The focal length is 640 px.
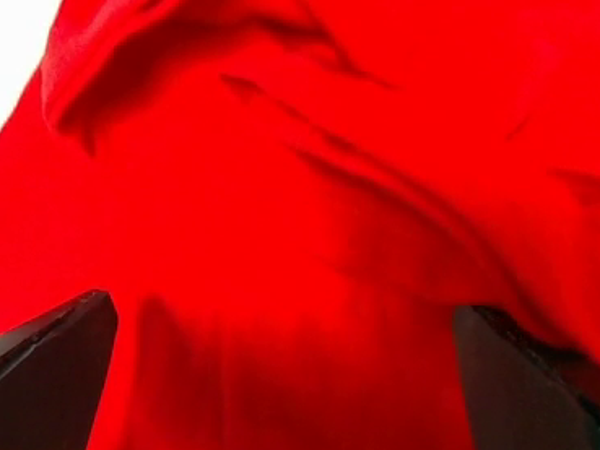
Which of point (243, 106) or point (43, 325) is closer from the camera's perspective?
point (43, 325)

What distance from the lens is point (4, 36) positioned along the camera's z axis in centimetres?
20.8

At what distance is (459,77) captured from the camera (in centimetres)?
13.8

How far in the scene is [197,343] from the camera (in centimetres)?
16.4

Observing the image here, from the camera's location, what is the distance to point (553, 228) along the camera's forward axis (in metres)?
0.134

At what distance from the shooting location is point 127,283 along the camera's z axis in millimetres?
168

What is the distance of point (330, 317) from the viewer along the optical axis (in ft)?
0.511

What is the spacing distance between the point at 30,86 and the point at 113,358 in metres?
0.077

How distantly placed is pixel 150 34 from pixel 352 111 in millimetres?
52

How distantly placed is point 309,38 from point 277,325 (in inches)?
2.76

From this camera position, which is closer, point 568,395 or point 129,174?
point 568,395

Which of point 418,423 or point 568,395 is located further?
point 418,423

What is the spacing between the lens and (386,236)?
0.146m

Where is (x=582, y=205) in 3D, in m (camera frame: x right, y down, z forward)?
(0.061, -0.004, 0.136)

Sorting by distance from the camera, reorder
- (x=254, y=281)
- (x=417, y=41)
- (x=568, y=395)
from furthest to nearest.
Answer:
(x=254, y=281) > (x=417, y=41) > (x=568, y=395)

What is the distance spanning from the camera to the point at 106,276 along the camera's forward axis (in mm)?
170

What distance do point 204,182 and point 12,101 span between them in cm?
9.0

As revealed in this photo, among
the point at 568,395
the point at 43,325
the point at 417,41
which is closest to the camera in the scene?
the point at 568,395

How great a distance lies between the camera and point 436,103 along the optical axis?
14.0cm

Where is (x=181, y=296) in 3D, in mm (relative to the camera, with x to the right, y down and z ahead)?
(-31, 19, 165)

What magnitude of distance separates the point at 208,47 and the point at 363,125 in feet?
0.143

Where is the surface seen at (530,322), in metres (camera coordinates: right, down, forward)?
(0.049, 0.021, 0.135)

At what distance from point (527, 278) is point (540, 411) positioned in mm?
42
